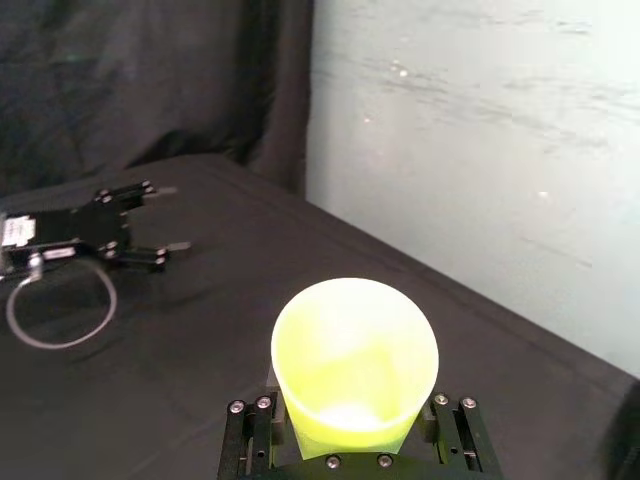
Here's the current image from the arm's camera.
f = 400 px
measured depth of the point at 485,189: 71.7 cm
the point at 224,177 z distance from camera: 76.7 cm
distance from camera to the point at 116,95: 72.3 cm
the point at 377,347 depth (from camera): 17.3 cm
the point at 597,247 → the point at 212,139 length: 75.2 cm
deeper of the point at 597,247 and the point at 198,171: The point at 198,171
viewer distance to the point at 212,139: 85.8 cm
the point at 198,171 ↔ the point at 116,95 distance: 19.6 cm
